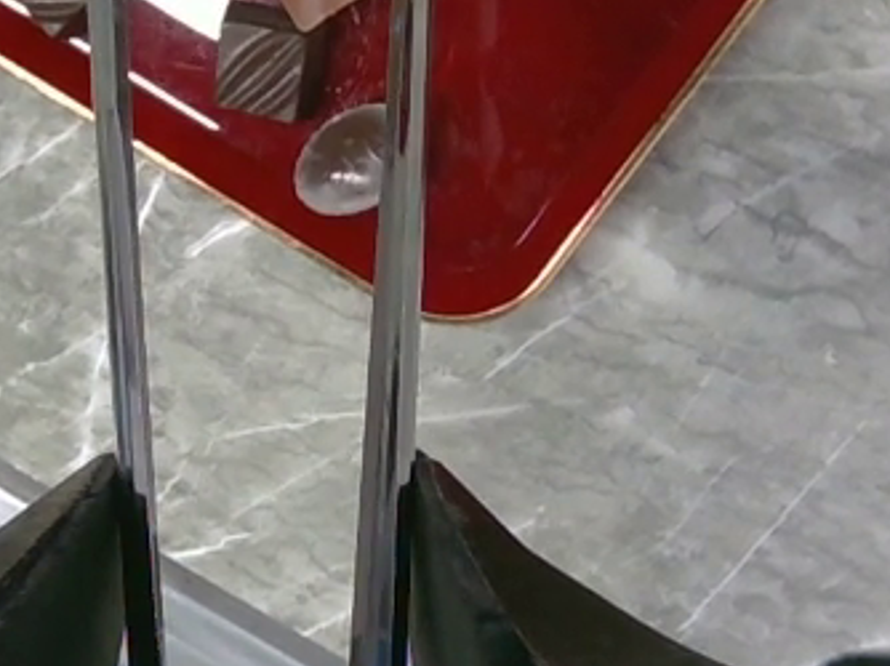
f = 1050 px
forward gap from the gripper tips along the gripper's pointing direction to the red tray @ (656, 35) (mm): 142
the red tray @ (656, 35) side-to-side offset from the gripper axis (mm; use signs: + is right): 91
